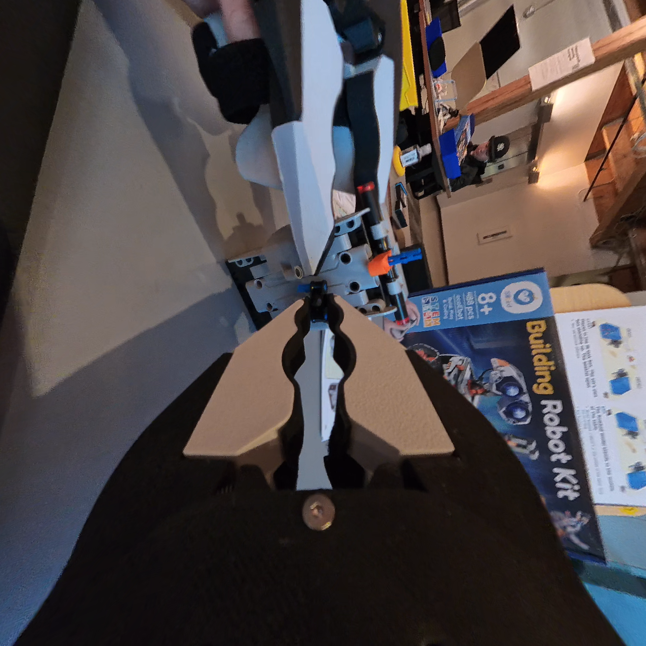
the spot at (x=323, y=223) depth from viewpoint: 12.6 centimeters
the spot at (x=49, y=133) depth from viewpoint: 11.0 centimeters
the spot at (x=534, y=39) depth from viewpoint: 455.6 centimeters
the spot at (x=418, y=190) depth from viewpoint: 280.6 centimeters
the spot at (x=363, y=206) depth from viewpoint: 13.9 centimeters
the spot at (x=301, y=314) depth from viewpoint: 11.9 centimeters
